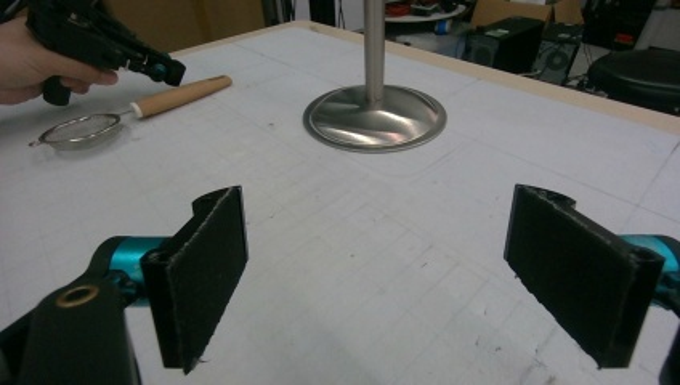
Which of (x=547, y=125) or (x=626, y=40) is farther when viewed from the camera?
(x=626, y=40)

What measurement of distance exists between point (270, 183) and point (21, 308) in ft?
0.560

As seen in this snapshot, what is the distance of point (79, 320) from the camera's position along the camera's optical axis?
0.171ft

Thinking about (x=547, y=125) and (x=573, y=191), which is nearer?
(x=573, y=191)

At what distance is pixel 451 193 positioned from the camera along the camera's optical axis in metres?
0.261

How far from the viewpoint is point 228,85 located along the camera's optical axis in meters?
0.445

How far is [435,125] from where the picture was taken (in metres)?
0.332

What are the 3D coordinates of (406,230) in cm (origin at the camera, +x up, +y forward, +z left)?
(-2.5, 23.5, -4.6)

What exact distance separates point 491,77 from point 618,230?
0.285 m

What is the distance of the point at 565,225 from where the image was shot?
8.0 centimetres

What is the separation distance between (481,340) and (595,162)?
201 millimetres

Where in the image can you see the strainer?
(79,133)

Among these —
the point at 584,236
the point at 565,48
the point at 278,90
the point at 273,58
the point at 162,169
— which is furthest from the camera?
the point at 565,48

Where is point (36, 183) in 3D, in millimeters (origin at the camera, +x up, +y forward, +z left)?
(9, 302, 265)

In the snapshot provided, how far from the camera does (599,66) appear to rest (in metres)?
0.946

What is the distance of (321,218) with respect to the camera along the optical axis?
0.248 meters

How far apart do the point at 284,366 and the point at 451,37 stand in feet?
8.309

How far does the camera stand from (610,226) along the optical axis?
0.225 m
